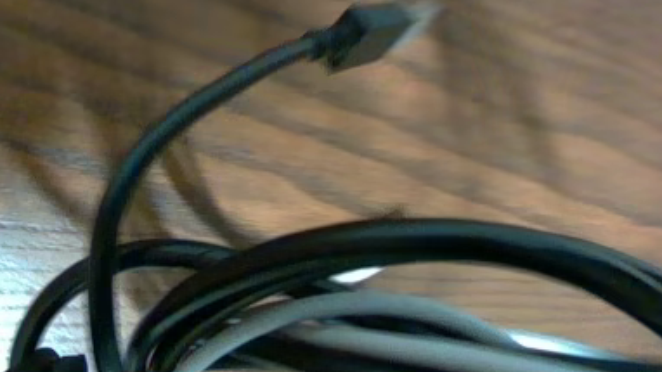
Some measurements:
The surface at 148,229 or the surface at 456,99, farther from camera? Answer in a sentence.
Depth comparison of the surface at 148,229 and the surface at 456,99: the farther is the surface at 456,99.
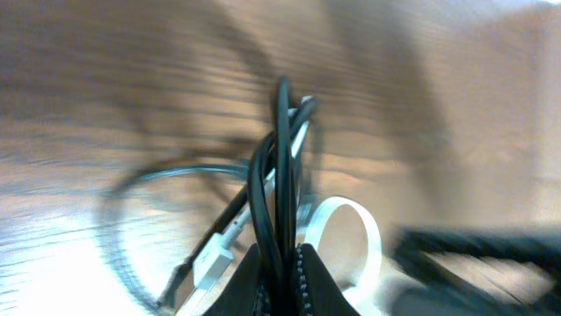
The surface at 421,80 or the surface at 281,77, farther from camera? Answer in a sentence.
Depth comparison of the surface at 421,80 and the surface at 281,77: the farther is the surface at 421,80.
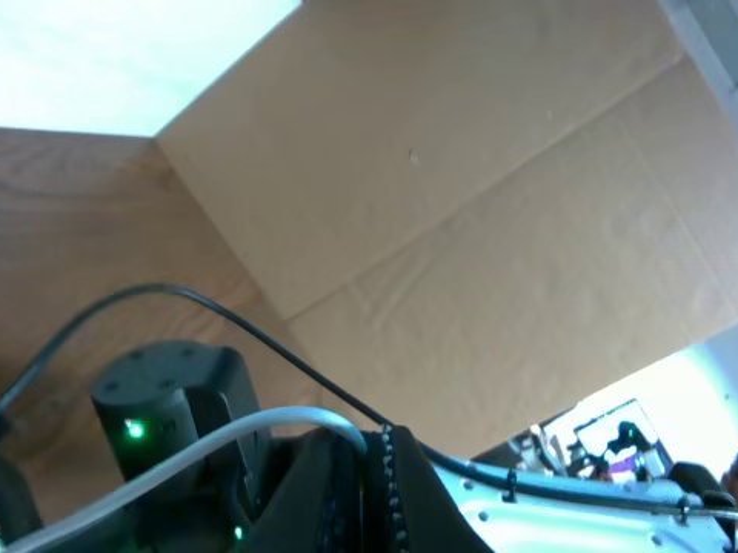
The surface at 146,251 or the surface at 172,117, farther from camera? Answer in a sentence.
Depth comparison of the surface at 146,251 and the surface at 172,117: the farther is the surface at 172,117.
